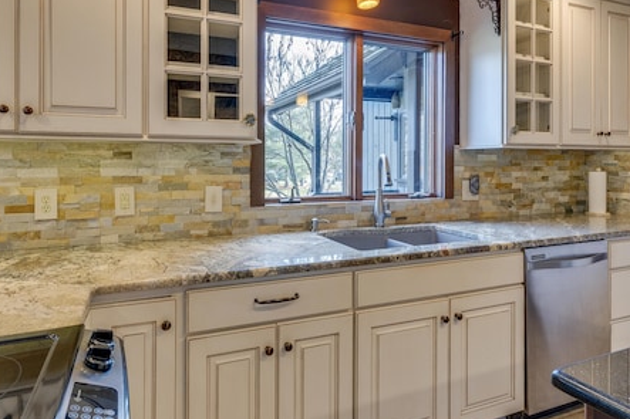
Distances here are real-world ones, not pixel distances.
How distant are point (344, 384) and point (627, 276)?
1.69 meters

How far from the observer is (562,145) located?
8.23 ft

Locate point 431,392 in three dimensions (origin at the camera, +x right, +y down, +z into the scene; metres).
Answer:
(0.46, 0.73, 1.81)

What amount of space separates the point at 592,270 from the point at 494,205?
66 cm

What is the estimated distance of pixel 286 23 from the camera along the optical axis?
2085mm

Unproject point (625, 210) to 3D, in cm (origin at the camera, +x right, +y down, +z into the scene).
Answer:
(204, -1, 300)

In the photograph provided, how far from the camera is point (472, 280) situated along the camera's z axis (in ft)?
6.07

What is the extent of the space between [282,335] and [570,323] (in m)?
1.47

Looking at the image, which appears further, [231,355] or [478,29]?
[478,29]

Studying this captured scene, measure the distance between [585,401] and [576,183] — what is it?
273 cm

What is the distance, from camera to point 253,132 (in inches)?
66.0

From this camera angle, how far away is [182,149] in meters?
1.82

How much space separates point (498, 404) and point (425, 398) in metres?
0.42

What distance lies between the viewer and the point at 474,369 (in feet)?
6.26

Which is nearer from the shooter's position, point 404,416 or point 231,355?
point 231,355

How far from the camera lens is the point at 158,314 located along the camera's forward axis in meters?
1.29

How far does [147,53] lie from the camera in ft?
4.74

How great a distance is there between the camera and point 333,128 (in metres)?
2.35

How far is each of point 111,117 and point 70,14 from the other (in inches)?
14.5

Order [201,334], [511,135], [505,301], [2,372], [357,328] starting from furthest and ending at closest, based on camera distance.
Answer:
[511,135] > [505,301] > [357,328] > [201,334] > [2,372]

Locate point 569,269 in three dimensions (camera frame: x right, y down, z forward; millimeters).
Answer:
(1178, 269, 2107)

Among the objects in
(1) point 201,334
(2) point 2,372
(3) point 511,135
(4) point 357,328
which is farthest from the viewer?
(3) point 511,135
